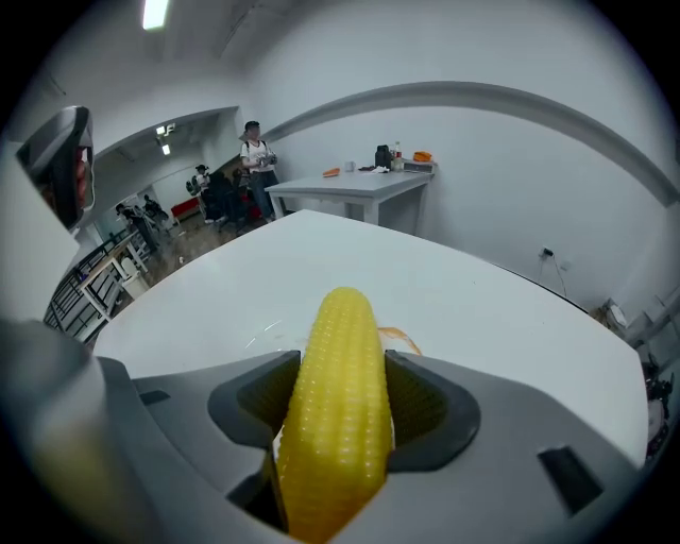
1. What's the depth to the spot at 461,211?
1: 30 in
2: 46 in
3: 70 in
2: 46 in
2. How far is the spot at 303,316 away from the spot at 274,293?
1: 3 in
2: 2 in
2: 2 in
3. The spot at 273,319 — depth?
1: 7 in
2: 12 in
1: 7 in
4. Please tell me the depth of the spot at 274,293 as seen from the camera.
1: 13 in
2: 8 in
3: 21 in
2: 8 in
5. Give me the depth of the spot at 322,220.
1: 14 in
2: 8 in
1: 14 in
